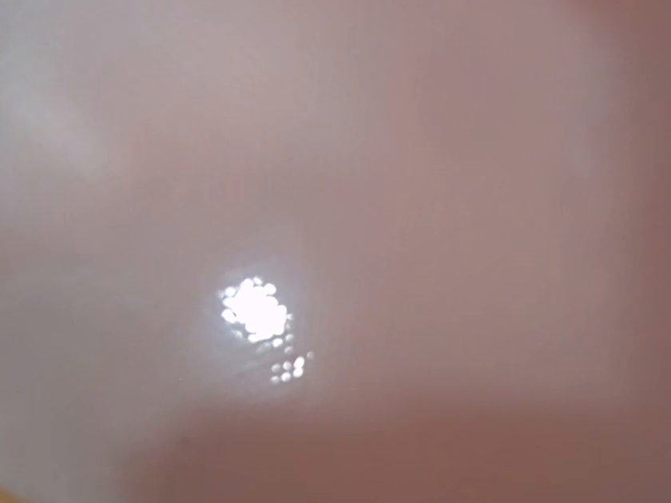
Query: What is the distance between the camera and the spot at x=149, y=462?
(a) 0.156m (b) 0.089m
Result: (b)
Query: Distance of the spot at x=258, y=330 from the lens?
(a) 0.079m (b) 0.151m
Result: (a)
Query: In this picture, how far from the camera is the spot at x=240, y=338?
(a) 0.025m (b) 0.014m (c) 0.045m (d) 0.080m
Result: (d)
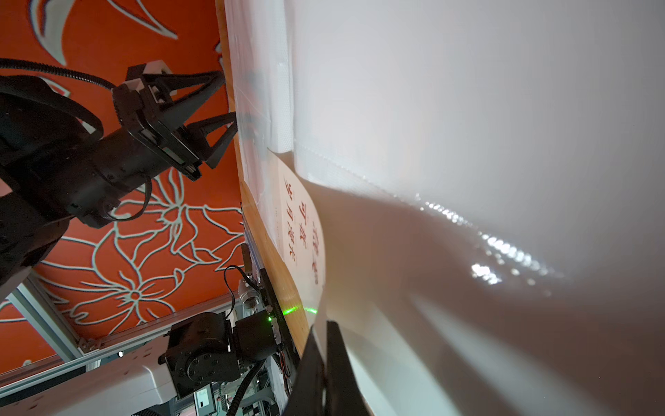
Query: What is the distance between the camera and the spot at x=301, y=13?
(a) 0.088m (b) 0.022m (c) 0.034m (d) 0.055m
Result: (a)
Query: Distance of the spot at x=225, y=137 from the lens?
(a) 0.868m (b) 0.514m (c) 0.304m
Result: (c)
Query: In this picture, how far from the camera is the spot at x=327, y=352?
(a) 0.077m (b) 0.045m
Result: (a)
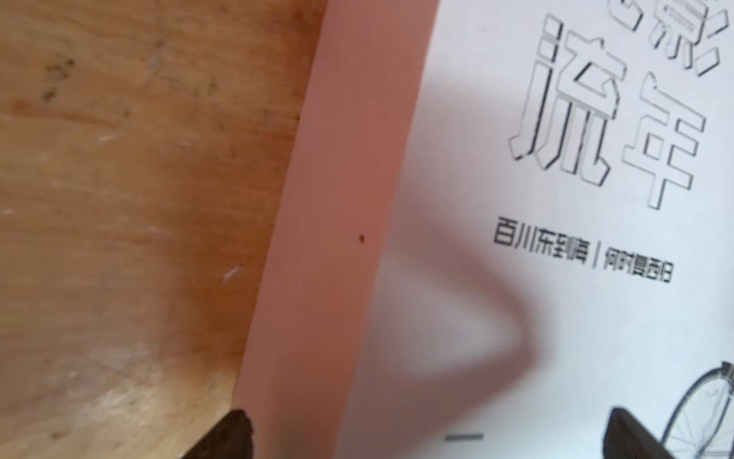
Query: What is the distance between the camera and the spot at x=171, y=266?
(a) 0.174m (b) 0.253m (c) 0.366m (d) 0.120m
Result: (d)
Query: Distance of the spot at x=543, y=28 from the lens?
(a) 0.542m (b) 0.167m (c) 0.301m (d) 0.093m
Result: (d)
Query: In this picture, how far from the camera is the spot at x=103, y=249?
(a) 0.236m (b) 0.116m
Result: (b)
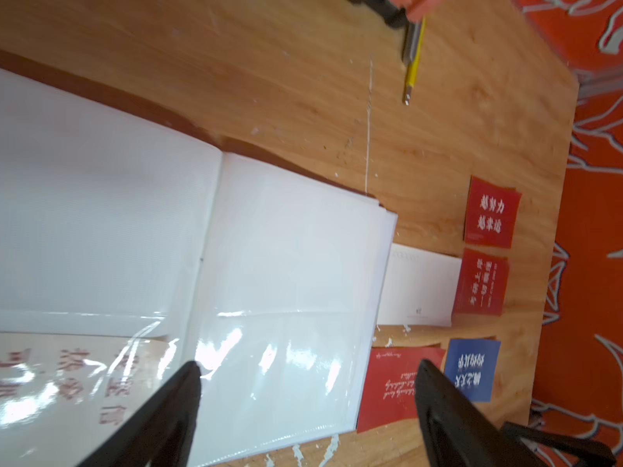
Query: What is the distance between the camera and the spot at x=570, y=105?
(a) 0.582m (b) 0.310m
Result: (a)
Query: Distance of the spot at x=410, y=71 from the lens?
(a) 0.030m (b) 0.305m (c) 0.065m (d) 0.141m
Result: (b)
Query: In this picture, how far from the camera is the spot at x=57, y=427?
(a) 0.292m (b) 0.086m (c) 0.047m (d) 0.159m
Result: (d)
